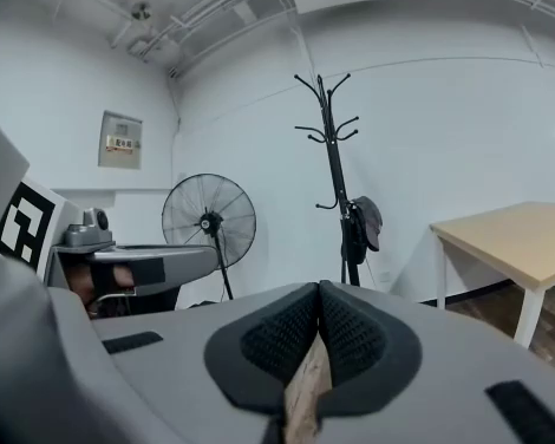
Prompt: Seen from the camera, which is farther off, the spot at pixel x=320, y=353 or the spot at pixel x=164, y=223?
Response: the spot at pixel x=164, y=223

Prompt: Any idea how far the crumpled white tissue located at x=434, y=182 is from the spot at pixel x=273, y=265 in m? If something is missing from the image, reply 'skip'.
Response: skip

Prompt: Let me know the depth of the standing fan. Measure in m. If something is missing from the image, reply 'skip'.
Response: roughly 1.60 metres

